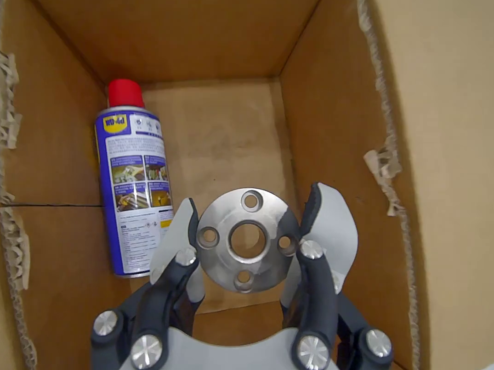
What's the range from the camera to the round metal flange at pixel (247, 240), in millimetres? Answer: 270
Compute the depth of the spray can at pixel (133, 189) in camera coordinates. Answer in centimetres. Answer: 19.6
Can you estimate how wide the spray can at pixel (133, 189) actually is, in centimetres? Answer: 6.0
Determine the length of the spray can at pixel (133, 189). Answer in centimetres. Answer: 19.1
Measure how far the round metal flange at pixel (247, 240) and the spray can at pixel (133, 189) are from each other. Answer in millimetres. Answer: 141
